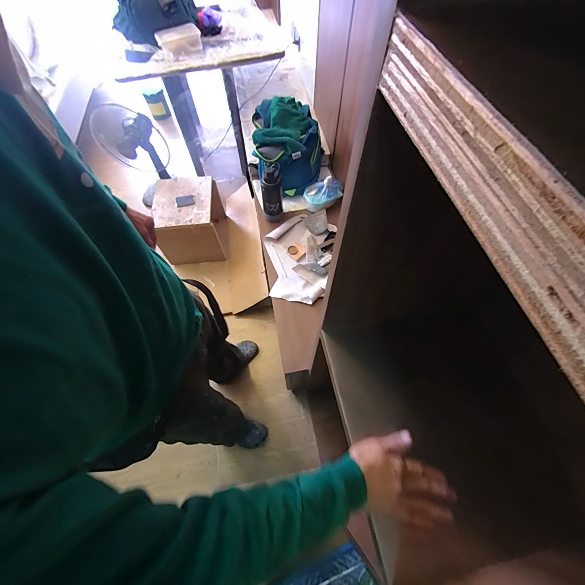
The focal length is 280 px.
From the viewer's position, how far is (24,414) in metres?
0.158

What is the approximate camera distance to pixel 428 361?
1.686ft

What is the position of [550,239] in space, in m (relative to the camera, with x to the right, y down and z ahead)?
(0.086, -0.018, 0.093)

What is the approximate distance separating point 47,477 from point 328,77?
4.742ft

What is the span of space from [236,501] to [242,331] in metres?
1.110

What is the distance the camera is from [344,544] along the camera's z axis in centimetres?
92.5

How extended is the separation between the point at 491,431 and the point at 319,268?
754 millimetres

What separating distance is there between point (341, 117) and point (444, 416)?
1182mm

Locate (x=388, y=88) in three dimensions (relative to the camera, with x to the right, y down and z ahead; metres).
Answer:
(0.060, -0.127, 0.173)

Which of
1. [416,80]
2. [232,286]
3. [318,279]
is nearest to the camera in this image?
[416,80]

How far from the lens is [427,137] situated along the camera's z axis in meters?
0.145

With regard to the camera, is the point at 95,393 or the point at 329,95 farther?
the point at 329,95

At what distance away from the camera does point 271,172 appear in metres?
1.075

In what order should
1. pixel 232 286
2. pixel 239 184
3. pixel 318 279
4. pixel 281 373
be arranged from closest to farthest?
pixel 318 279 → pixel 281 373 → pixel 232 286 → pixel 239 184

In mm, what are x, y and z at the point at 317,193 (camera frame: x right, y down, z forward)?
(112, -441, 1235)

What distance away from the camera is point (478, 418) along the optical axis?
465 mm

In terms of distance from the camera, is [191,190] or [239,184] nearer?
[191,190]

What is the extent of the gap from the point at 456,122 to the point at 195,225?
1338 mm

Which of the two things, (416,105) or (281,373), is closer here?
(416,105)

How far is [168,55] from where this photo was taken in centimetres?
116.9

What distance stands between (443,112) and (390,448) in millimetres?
458

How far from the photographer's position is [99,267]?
0.817ft

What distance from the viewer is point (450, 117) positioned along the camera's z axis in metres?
0.128
